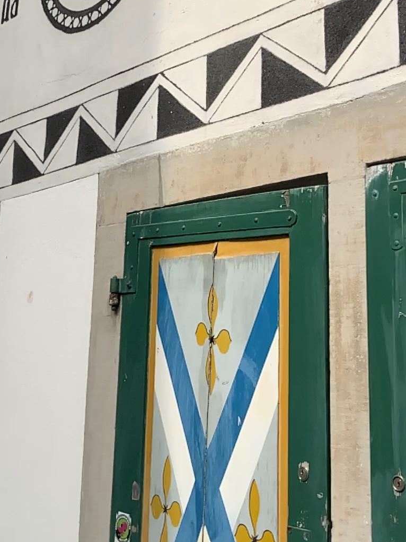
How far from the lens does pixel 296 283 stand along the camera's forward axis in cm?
191

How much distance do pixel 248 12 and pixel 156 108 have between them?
1.34 feet

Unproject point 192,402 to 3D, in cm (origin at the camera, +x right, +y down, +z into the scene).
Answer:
(-3, 32, 216)

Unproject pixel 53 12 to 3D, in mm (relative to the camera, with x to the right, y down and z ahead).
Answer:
(-526, -900, 2893)

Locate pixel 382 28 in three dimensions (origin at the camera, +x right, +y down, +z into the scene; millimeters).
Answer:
(387, -517, 1769)

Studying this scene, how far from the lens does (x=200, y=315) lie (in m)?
2.15

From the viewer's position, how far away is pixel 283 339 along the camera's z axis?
6.29 feet

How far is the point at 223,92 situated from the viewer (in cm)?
215

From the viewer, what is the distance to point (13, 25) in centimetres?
309

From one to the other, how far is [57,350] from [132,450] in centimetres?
43

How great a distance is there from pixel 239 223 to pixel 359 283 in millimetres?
394

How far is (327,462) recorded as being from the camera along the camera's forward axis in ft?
5.88

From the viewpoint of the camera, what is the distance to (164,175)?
2317 millimetres

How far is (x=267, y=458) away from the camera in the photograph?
1.93m

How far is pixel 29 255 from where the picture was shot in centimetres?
282
